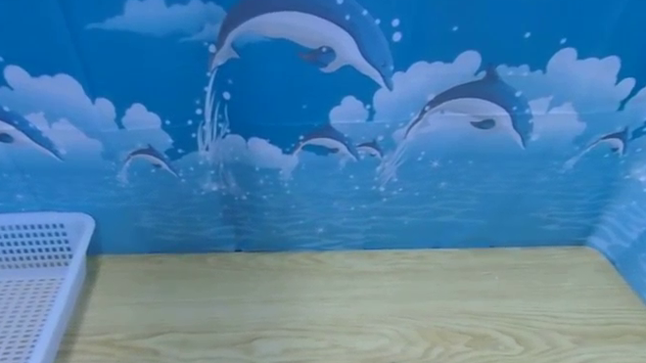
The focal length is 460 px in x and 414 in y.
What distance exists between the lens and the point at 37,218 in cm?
62.6

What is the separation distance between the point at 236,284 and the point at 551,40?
498 millimetres

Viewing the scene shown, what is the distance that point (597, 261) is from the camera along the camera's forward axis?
77.0cm

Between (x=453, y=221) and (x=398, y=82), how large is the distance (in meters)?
0.284

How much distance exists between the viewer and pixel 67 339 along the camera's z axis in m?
0.553

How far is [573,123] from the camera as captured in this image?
61.2 centimetres

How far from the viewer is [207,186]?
0.627 m

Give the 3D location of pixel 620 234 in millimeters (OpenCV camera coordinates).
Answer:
(443, 93, 745)

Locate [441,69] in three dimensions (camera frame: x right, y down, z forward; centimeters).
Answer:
(12.5, -13.0, 54.5)

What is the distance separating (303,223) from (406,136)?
203 millimetres

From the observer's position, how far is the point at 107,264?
0.685 metres

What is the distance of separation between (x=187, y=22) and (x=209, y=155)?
177mm

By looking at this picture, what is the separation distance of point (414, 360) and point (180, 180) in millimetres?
394

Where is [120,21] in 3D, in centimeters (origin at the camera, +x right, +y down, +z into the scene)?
(-20.1, -17.3, 46.9)

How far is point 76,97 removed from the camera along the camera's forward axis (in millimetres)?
513

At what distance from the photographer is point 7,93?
50.9 centimetres

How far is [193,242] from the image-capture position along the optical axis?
0.706 meters
